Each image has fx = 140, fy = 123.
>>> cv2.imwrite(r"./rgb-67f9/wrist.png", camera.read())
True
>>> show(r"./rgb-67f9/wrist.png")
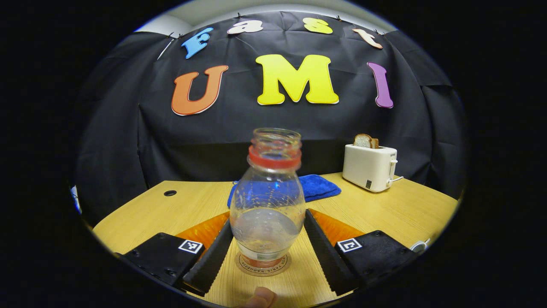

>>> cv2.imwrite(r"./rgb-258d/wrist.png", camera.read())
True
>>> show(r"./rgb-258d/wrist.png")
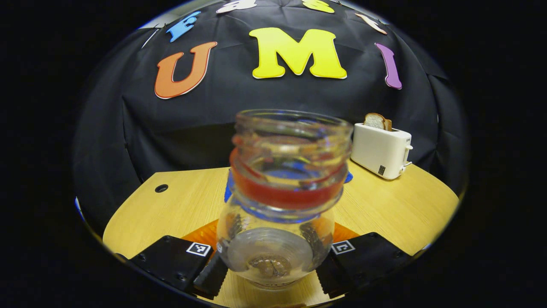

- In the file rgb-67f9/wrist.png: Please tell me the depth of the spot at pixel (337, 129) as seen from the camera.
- 491 millimetres
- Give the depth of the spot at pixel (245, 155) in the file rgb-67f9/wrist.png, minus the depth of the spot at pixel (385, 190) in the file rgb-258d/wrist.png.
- 243 millimetres
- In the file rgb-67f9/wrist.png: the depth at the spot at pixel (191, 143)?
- 488 millimetres
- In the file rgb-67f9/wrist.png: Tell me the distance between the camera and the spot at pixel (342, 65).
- 450 millimetres
